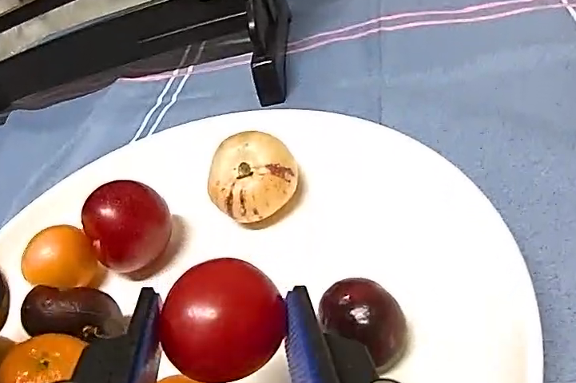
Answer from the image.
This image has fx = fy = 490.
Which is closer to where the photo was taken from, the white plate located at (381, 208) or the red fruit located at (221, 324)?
the red fruit
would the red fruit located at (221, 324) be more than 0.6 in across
yes
